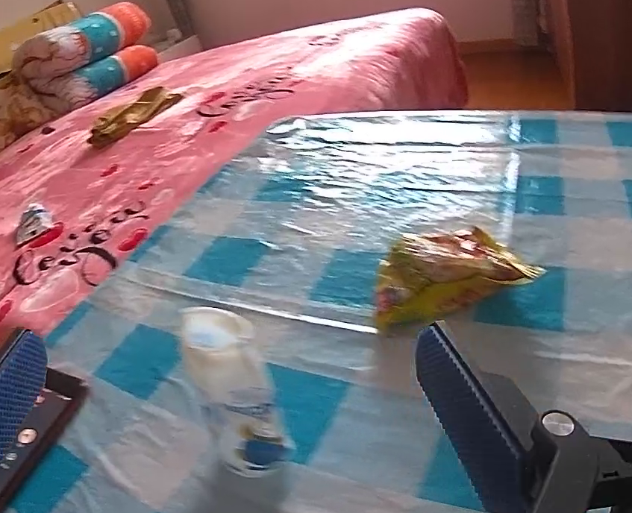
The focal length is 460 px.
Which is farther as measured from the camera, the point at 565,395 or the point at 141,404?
the point at 141,404

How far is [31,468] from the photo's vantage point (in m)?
0.223

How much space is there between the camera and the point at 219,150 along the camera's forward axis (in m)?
0.843

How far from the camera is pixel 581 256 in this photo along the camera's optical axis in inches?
10.83

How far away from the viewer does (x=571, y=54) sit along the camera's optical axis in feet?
4.412

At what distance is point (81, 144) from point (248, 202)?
107.6 cm

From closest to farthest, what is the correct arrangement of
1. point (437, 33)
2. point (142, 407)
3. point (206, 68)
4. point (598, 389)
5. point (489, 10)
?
point (598, 389) < point (142, 407) < point (437, 33) < point (206, 68) < point (489, 10)

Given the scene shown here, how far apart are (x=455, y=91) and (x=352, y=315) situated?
149.5 centimetres

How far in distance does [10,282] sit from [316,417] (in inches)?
25.46

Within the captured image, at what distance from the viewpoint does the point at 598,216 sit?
29.9cm

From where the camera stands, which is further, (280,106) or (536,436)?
(280,106)

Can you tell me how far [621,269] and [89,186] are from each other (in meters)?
0.985

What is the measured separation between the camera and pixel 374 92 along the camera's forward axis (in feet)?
3.111

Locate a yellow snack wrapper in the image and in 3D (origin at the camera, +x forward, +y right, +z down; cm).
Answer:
(448, 279), at (25.8, 7.6, 1.5)

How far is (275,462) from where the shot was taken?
19.8cm

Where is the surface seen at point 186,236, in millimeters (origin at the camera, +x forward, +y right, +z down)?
(406, -117, -17)

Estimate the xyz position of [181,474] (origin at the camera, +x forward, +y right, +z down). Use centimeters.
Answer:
(21.8, -6.6, 11.8)

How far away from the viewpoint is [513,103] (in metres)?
1.788
